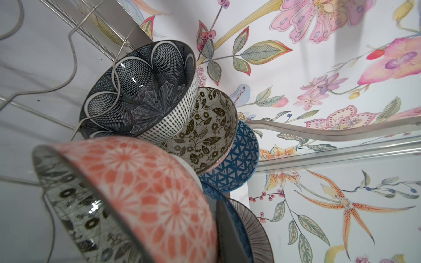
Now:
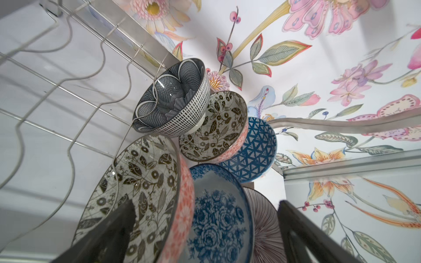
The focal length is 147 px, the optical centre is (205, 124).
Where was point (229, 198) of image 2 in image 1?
hidden
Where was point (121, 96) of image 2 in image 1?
[60, 82]
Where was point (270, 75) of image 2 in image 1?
[248, 74]
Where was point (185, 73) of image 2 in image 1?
[161, 59]
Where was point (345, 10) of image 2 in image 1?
[328, 20]
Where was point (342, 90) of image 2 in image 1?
[307, 96]
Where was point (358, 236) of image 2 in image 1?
[301, 218]
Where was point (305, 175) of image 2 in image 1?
[263, 168]
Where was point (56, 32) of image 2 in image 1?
out of view
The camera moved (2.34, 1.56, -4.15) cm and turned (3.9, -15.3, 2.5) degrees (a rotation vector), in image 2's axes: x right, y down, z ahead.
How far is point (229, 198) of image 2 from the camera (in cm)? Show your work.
Same point in image 1: hidden, so can't triangulate
Depth by eye ≈ 18.5 cm
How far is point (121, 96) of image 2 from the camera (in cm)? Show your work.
Same point in image 1: (60, 82)
Lens distortion: small
Without the rotation = (60, 82) rotated by (-3.9, 15.3, -2.5) degrees = (123, 104)
Disparity in y = 104 − 96 = 8 px, too small to triangulate
Depth by eye ≈ 22.8 cm
